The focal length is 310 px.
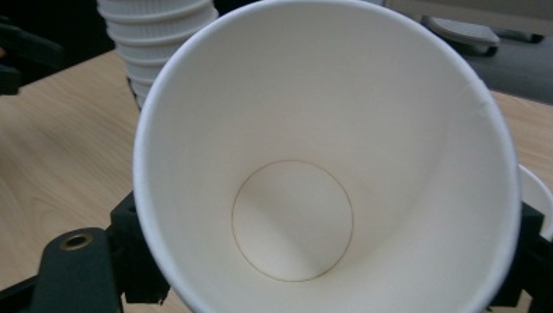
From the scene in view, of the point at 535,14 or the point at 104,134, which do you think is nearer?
the point at 104,134

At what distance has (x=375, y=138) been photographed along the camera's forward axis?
91 mm

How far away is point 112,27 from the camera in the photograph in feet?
0.66

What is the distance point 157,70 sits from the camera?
208 mm

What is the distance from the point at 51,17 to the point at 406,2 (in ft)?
4.76

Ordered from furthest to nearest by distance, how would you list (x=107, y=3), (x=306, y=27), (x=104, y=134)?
1. (x=104, y=134)
2. (x=107, y=3)
3. (x=306, y=27)

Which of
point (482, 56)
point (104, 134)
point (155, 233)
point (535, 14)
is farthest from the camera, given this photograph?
point (482, 56)

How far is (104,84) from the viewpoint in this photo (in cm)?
49.4

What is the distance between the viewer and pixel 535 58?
1616 millimetres

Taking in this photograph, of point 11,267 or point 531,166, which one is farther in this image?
point 531,166

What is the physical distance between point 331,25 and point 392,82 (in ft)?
0.07

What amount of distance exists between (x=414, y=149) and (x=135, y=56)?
193 mm

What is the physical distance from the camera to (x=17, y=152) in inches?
15.05

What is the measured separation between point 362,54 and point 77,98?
1.673 ft

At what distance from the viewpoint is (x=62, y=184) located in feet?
1.10

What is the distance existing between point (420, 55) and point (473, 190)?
35mm

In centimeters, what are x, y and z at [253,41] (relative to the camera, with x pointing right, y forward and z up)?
(-0.6, 7.9, 3.0)

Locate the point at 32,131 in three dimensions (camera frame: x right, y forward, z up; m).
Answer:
(-0.328, 0.412, 0.034)

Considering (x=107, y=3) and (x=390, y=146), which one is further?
(x=107, y=3)

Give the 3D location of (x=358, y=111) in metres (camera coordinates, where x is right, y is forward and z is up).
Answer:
(0.025, 0.091, 0.013)

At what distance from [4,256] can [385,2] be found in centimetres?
159.0

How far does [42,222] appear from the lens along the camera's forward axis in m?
0.30

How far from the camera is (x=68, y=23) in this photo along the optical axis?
1.14 meters
